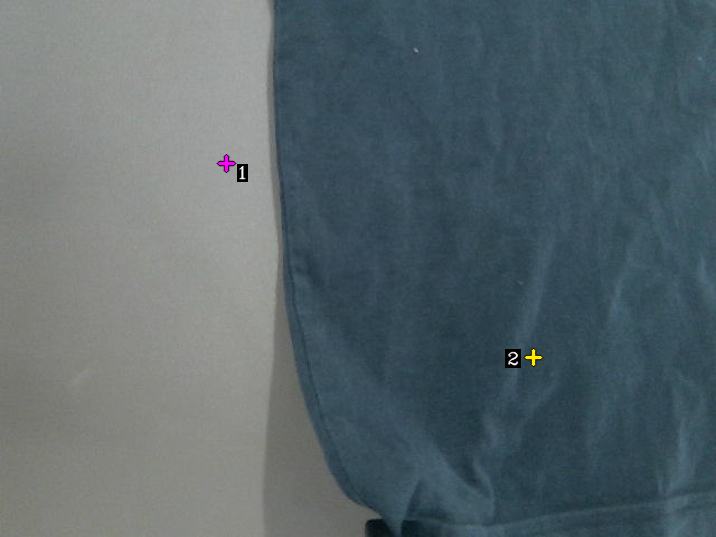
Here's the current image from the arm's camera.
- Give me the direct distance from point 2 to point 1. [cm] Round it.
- ~14 centimetres
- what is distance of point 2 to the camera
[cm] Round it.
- ~21 centimetres
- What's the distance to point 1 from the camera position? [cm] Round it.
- ~20 centimetres
